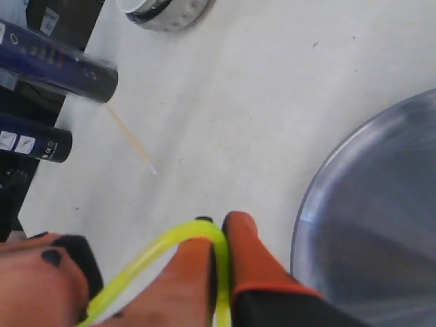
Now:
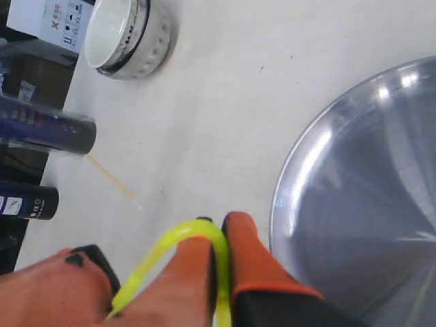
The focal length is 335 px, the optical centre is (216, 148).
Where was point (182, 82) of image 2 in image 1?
[218, 44]
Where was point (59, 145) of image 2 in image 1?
[78, 90]
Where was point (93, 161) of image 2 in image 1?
[111, 113]
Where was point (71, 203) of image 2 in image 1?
[83, 151]
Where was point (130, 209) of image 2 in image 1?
[143, 171]
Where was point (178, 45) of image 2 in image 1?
[219, 0]
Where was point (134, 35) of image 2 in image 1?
out of view
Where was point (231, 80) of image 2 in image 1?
[274, 52]
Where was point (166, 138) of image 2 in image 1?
[191, 104]
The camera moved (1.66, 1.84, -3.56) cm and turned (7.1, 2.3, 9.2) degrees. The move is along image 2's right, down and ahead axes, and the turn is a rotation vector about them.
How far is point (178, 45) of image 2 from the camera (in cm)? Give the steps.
Same point in image 1: (219, 0)
Lens distortion: small
With the camera's turn undone = (219, 0) rotated by (-7.1, -2.3, -9.2) degrees = (186, 49)
Disparity in x = 186 − 178 = 8 px, too small to triangulate
Depth by eye ≈ 51.6 cm
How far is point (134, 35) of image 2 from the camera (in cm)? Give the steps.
Same point in image 1: out of view, so can't triangulate
Depth by eye ≈ 45.7 cm
